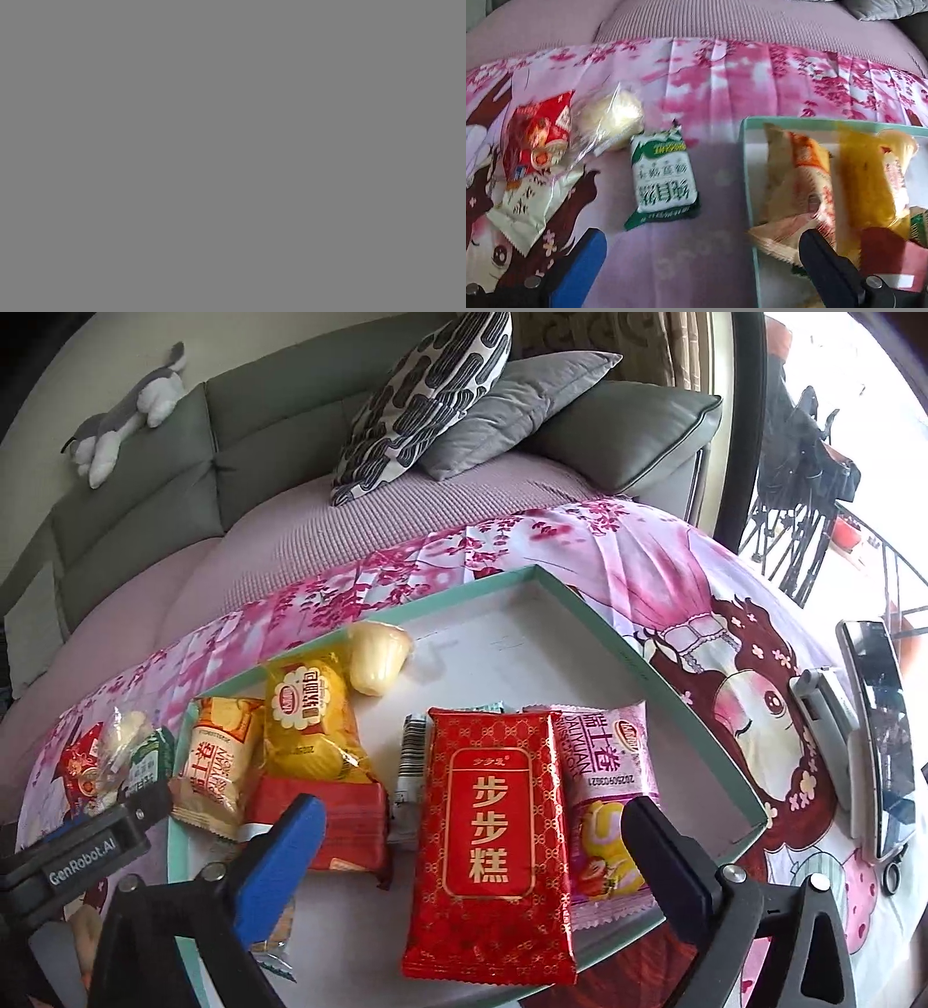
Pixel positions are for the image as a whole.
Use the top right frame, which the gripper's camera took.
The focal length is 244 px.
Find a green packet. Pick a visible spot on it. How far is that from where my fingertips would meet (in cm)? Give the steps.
Where the fingertips would meet: at (700, 227), depth ≈ 13.1 cm
Green packet: at (663, 178), depth ≈ 15.6 cm
Ahead = object depth − fingertip depth = 15.6 − 13.1 = 2.5 cm
Right of the fingertips ≈ -2.4 cm
Down from the fingertips ≈ -2.5 cm
Distance = √(ahead² + right² + down²) = √(2.5² + (-2.4)² + (-2.5)²) = 4.3 cm
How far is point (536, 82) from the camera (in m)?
0.246
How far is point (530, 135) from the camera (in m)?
0.132
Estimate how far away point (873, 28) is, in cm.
35.1
